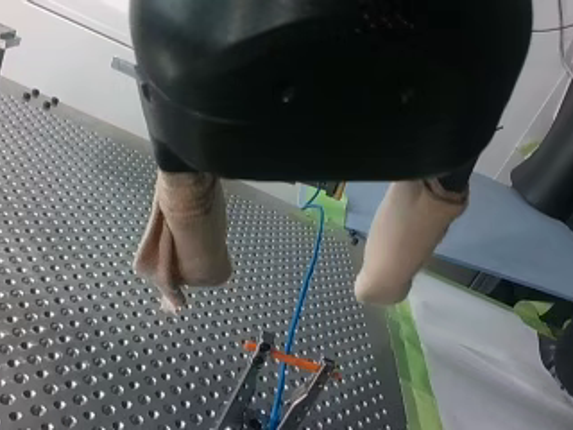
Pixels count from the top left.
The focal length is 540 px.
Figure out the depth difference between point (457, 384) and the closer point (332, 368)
~39.7 centimeters
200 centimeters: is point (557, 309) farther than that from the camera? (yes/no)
No
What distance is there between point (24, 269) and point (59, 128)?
~34.0 centimeters
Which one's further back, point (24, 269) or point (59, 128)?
Point (59, 128)
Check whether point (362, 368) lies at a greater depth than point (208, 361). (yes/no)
Yes
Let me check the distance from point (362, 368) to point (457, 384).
~14.0 centimeters
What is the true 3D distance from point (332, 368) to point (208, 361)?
~25.4 centimeters
